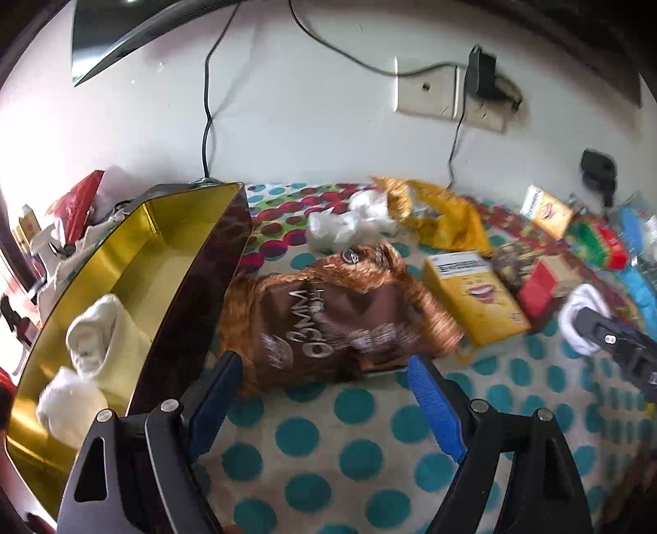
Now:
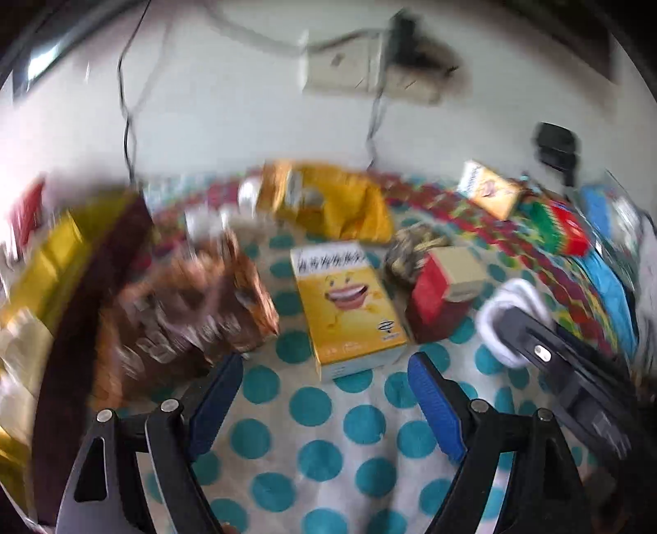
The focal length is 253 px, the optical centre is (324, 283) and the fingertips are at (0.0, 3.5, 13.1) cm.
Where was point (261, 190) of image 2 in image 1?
[387, 201]
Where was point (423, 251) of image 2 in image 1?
[528, 259]
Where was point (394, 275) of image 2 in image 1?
[503, 279]
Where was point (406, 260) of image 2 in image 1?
[514, 267]
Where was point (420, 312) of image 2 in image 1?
[528, 308]
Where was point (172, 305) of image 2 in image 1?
[334, 305]
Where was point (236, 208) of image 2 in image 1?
[357, 216]
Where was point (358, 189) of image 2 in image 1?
[460, 206]
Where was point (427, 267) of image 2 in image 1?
[536, 270]
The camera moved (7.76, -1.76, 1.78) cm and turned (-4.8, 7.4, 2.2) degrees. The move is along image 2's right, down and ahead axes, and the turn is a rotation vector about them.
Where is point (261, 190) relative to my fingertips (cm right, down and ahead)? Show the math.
Same point in image 1: (387, 201)
Lens distortion: too large to triangulate
Depth ≈ 19.4 cm
Right of the camera ≈ -5.2 cm
Down from the camera ≈ -7.6 cm
Offset = (right, down, depth) - fingertips = (-5.2, -7.6, 19.4) - (0.0, 3.5, 13.1) = (-5.2, -11.1, 6.3) cm
Would the fingertips close on that exact spot? no
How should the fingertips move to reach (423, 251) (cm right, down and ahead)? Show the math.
Same point in image 1: (528, 259)
Lens distortion: too large to triangulate
Depth ≈ 15.7 cm
Right of the camera ≈ 6.6 cm
Down from the camera ≈ -2.1 cm
Offset = (right, down, depth) - fingertips = (6.6, -2.1, 15.7) - (0.0, 3.5, 13.1) = (6.6, -5.6, 2.6) cm
Would the fingertips close on that exact spot? no
